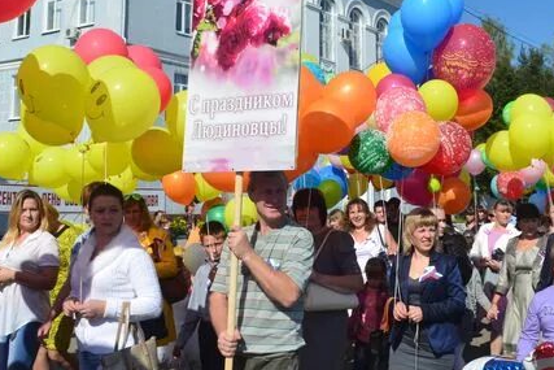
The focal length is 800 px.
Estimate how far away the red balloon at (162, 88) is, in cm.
626.2
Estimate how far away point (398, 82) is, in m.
6.945
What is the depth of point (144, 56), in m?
6.590
